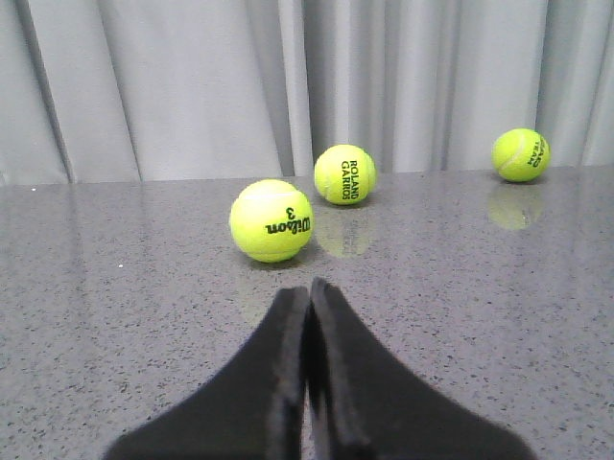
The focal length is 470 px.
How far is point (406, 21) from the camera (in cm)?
59.7
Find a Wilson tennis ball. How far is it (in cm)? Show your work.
Position in the image: (271, 215)
Opposite edges: (241, 250), (300, 191)
Size in the image = √((300 - 241)² + (250 - 191)²) = 83 px
Real size ≈ 6.6 cm
Depth = focal length · real size / size in the image = 470 · 6.6 / 83 = 37.4 cm
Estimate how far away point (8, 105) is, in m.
0.614
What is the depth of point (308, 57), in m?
0.627
